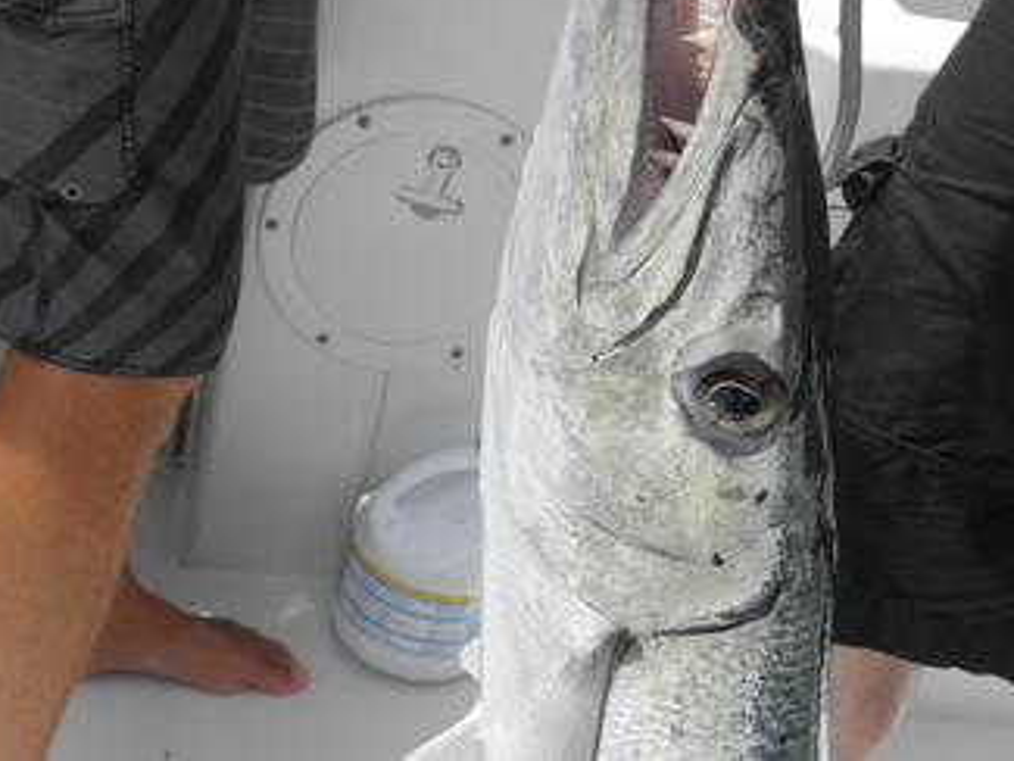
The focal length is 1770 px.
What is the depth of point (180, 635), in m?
1.469
